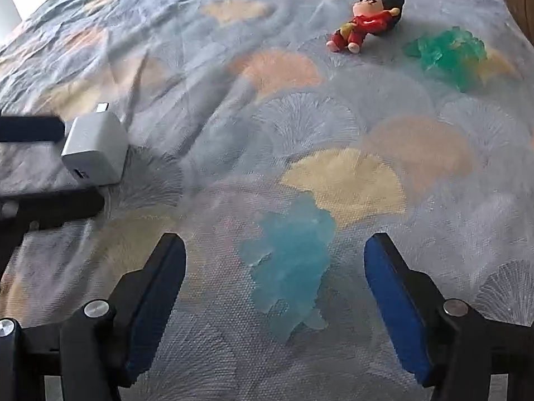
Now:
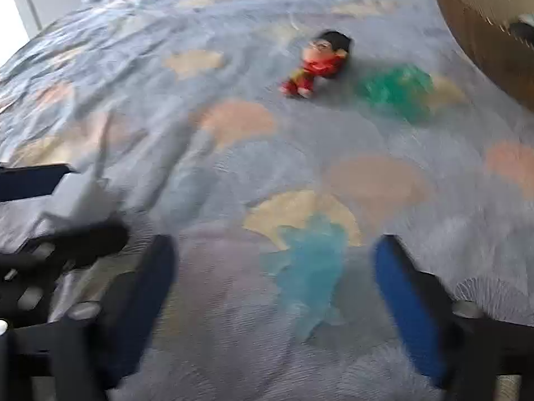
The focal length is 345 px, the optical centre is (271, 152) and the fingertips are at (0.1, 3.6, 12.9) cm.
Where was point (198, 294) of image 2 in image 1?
[227, 253]
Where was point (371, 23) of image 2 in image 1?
out of view
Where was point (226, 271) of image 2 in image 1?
[259, 230]
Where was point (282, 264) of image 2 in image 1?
[320, 227]
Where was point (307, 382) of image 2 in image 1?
[336, 358]
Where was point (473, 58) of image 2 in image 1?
[526, 31]
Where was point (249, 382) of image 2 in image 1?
[274, 354]
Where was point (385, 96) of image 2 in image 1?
[436, 58]
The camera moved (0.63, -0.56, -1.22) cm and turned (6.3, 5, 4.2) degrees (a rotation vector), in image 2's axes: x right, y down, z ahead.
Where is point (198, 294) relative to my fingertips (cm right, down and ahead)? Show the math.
Match in image 1: (227, 253)
Lens distortion: too large to triangulate
Depth ≈ 14.1 cm
Right of the camera ≈ -3.2 cm
Down from the camera ≈ 6.3 cm
From the fingertips = (right, down, depth) - fingertips = (-3.2, 6.3, 14.1) - (0.1, 3.6, 12.9) = (-3.3, 2.7, 1.2) cm
Between the fingers? no
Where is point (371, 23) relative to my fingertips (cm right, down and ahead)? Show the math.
Match in image 1: out of view, so can't triangulate
Depth ≈ 31.2 cm
Right of the camera ≈ 9.9 cm
Down from the camera ≈ -12.7 cm
From the fingertips = (right, down, depth) - fingertips = (9.9, -12.7, 31.2) - (0.1, 3.6, 12.9) = (9.8, -16.3, 18.3) cm
Between the fingers? no
